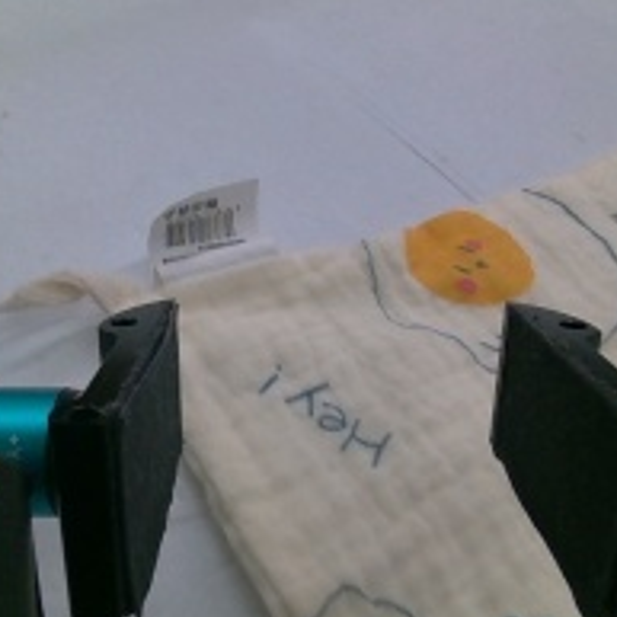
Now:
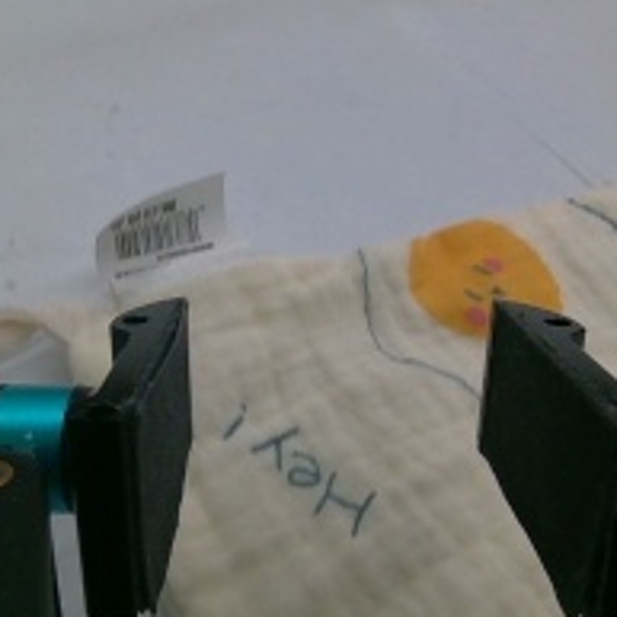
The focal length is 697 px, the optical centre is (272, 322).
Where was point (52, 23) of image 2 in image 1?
out of view
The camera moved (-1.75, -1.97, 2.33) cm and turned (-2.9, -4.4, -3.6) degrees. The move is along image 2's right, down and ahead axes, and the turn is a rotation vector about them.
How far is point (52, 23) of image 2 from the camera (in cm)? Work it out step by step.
Same point in image 1: out of view, so can't triangulate
Depth by eye ≈ 20.8 cm
